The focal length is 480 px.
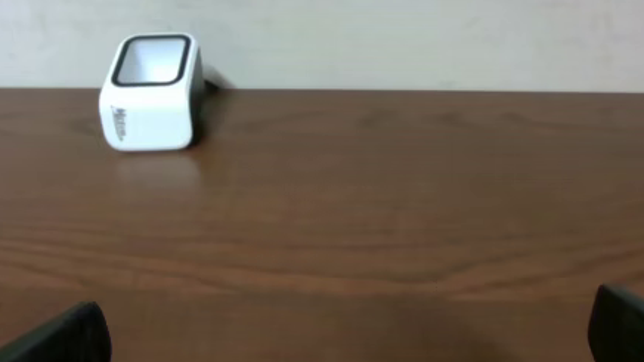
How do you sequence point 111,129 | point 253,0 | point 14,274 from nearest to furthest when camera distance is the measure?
1. point 14,274
2. point 111,129
3. point 253,0

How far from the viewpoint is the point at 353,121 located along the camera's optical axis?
1.738 ft

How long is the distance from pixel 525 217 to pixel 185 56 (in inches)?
14.12

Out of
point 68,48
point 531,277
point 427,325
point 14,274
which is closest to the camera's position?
point 427,325

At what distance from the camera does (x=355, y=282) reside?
0.33 metres

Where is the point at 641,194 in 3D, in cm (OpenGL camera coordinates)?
(27.4, -1.2, -40.0)

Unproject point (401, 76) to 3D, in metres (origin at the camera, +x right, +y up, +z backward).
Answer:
(0.099, 0.130, -0.589)

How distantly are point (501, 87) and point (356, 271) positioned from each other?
365 millimetres

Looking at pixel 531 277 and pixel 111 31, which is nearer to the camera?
pixel 531 277

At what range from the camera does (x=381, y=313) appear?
12.06 inches

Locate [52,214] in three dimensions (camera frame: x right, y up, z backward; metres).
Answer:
(-0.224, -0.028, -0.405)

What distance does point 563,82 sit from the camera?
1.892ft

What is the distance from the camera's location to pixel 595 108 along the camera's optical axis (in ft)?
1.78

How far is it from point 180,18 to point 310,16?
0.512 feet

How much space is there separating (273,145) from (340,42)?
16.9 cm

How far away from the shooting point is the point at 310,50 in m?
0.58

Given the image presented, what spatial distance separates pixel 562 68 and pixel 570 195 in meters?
0.24

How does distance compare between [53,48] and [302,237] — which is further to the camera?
[53,48]

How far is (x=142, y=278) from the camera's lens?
34.1 centimetres

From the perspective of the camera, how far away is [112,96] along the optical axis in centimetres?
45.6

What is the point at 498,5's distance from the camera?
1.747 feet

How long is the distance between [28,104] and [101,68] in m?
0.09

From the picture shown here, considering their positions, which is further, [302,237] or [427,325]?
[302,237]
